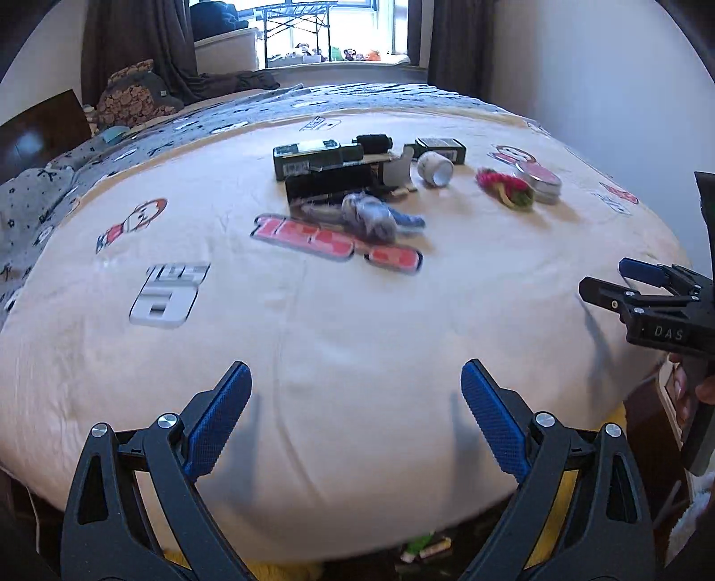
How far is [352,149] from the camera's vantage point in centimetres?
30.2

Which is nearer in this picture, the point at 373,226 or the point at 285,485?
the point at 285,485

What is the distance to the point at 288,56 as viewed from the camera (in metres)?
1.244

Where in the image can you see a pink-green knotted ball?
(506, 188)

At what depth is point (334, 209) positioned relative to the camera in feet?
0.722

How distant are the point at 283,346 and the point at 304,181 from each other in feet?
0.538

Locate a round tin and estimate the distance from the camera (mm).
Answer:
[539, 178], 255 mm

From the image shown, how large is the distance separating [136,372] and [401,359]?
0.168 metres

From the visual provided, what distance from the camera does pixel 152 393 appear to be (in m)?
0.121

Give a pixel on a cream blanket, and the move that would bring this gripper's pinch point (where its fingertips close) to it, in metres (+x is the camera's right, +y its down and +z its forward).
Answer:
(338,340), offset (-0.010, -0.006, 0.020)

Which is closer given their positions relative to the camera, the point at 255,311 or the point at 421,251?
the point at 255,311

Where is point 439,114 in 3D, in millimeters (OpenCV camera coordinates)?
(195, -418, 547)

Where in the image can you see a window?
(331, 30)

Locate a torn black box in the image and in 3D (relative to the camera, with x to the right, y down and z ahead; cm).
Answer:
(331, 186), at (-2.6, -9.6, 24.9)

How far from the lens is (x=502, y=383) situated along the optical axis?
5.10 inches

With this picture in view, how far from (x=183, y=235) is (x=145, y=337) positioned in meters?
0.119

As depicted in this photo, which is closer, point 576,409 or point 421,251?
point 576,409

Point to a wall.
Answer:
(602, 80)

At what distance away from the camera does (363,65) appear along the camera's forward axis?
127.7 centimetres

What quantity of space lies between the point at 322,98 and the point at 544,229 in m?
0.734

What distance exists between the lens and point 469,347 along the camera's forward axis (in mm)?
145

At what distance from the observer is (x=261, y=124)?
46.7 centimetres

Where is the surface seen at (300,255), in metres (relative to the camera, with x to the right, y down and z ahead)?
(-0.042, -0.024, 0.199)
